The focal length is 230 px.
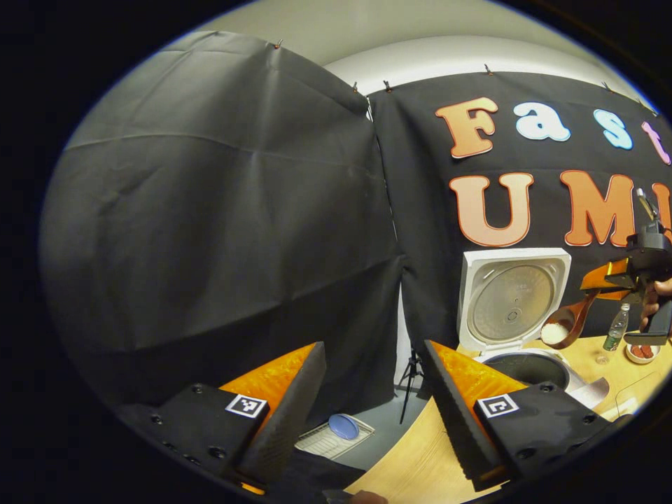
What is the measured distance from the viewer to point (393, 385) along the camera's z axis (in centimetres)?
116.5

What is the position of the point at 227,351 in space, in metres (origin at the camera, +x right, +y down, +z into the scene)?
(-0.224, 0.218, 0.370)

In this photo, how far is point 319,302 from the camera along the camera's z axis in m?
0.593

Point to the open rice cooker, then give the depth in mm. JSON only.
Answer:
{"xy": [524, 367], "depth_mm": 282}

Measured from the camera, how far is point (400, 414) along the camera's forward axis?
1.071 m

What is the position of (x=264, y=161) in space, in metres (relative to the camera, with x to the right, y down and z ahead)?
(-0.176, -0.238, 0.470)

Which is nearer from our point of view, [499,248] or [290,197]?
[290,197]

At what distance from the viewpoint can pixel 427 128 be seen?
81.8cm

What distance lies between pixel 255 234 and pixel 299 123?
0.418m

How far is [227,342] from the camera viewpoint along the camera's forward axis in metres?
0.371

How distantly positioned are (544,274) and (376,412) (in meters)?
1.431

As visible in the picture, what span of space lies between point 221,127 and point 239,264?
1.097 ft

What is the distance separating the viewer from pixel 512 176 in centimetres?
58.8

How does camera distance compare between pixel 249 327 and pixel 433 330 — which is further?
pixel 433 330

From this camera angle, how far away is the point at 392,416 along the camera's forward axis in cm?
106.7

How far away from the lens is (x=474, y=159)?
2.267 feet

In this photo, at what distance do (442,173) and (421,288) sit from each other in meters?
0.614

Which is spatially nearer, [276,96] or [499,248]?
[276,96]
